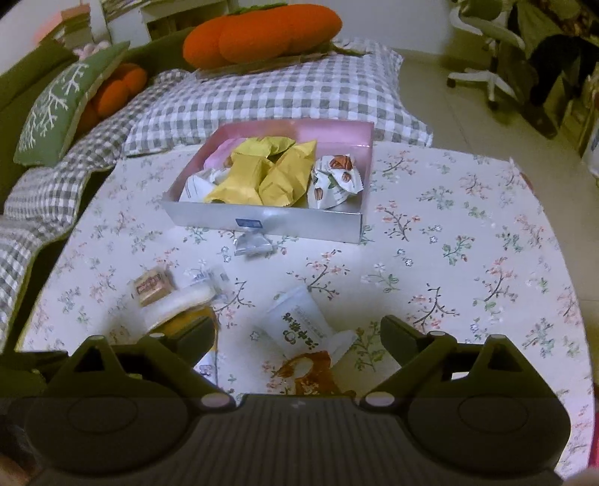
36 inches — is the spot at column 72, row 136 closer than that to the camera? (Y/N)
Y
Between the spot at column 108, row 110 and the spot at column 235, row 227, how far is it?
23.3 inches
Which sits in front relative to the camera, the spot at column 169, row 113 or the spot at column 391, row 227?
The spot at column 391, row 227
